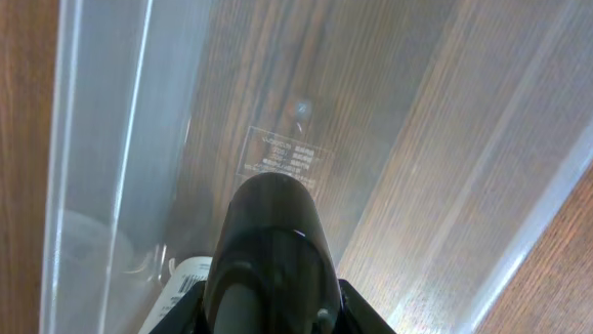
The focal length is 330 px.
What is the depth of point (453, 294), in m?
0.214
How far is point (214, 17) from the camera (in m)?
0.169
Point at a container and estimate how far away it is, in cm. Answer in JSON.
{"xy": [412, 100], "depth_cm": 17.6}
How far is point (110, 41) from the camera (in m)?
0.177
